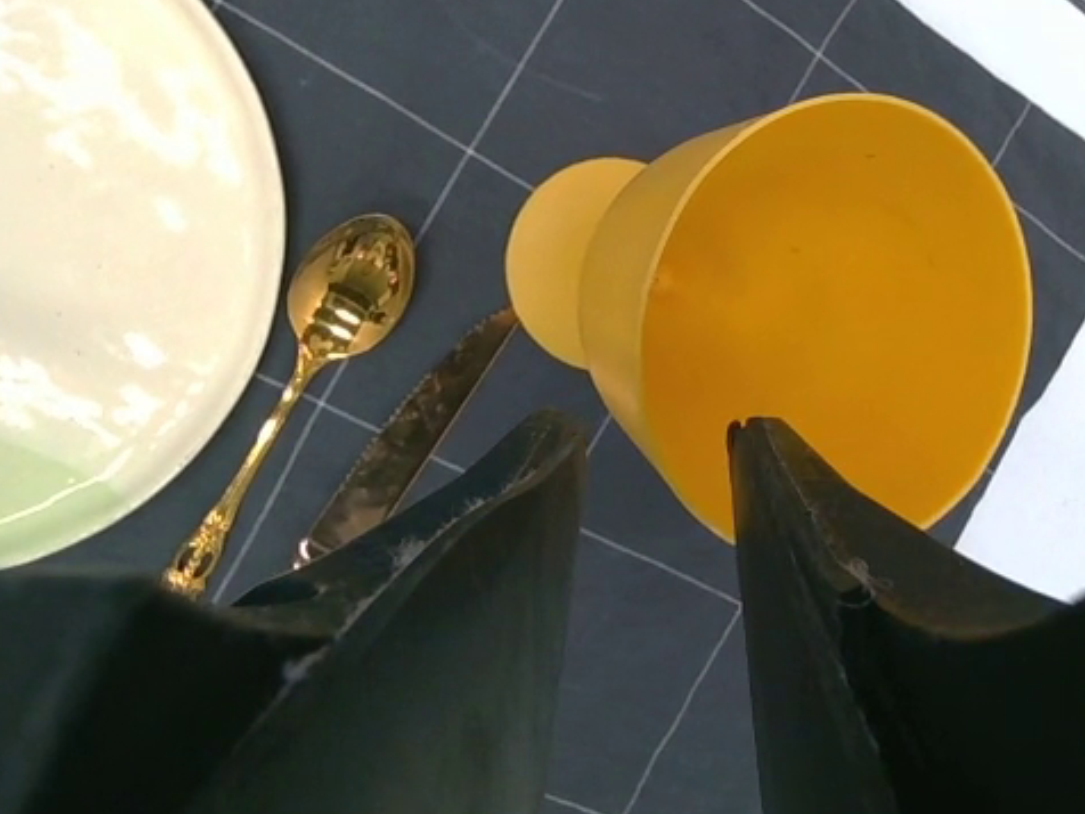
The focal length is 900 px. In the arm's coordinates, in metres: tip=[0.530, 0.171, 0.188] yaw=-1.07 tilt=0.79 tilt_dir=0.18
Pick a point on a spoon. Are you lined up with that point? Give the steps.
Spoon: pixel (349, 290)
Where the gripper would land if lowered vertically: (516, 304)
Error right in the image: about -0.053 m
Error up in the image: about 0.009 m
Image right, in the arm's axes = (cos(yaw), sin(yaw)) = (cos(-1.07), sin(-1.07)) = (0.480, -0.877)
Image up, in the arm's axes = (-sin(yaw), cos(yaw)) = (0.877, 0.480)
Move = error right * image right + error up * image up = -0.053 * (0.480, -0.877) + 0.009 * (0.877, 0.480) = (-0.018, 0.051) m
Target = tip + move = (0.530, 0.171) + (-0.018, 0.051) = (0.512, 0.222) m
Distance to move = sqrt((-0.018)^2 + 0.051^2) = 0.054 m
Lined up (within 0.02 m)? 0.054 >= 0.02, so no
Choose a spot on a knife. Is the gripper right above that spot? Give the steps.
Knife: pixel (390, 466)
Where the gripper would land if lowered vertically: (516, 304)
Error right in the image: about -0.043 m
Error up in the image: about -0.054 m
Image right, in the arm's axes = (cos(yaw), sin(yaw)) = (cos(-1.07), sin(-1.07)) = (0.480, -0.877)
Image up, in the arm's axes = (-sin(yaw), cos(yaw)) = (0.877, 0.480)
Move = error right * image right + error up * image up = -0.043 * (0.480, -0.877) + (-0.054) * (0.877, 0.480) = (-0.068, 0.012) m
Target = tip + move = (0.530, 0.171) + (-0.068, 0.012) = (0.462, 0.183) m
Distance to move = sqrt((-0.068)^2 + 0.012^2) = 0.069 m
Lined up (within 0.02 m)? 0.069 >= 0.02, so no
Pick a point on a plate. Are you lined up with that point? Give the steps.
Plate: pixel (117, 215)
Where the gripper would land if lowered vertically: (516, 304)
Error right in the image: about -0.119 m
Error up in the image: about 0.031 m
Image right, in the arm's axes = (cos(yaw), sin(yaw)) = (cos(-1.07), sin(-1.07)) = (0.480, -0.877)
Image up, in the arm's axes = (-sin(yaw), cos(yaw)) = (0.877, 0.480)
Move = error right * image right + error up * image up = -0.119 * (0.480, -0.877) + 0.031 * (0.877, 0.480) = (-0.030, 0.119) m
Target = tip + move = (0.530, 0.171) + (-0.030, 0.119) = (0.500, 0.290) m
Distance to move = sqrt((-0.030)^2 + 0.119^2) = 0.123 m
Lined up (within 0.02 m)? 0.123 >= 0.02, so no
